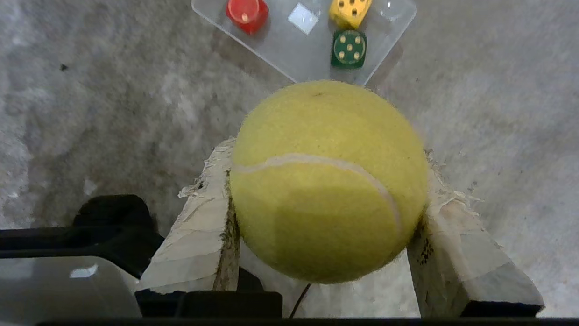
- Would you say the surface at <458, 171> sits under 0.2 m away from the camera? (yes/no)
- No.
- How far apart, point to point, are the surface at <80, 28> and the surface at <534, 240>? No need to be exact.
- The distance is about 89 cm.
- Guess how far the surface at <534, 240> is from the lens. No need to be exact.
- Estimated at 54 cm.
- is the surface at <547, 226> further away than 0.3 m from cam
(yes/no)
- Yes.
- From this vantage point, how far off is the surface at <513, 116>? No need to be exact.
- Close to 50 cm.
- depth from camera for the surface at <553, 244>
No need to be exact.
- About 54 cm.
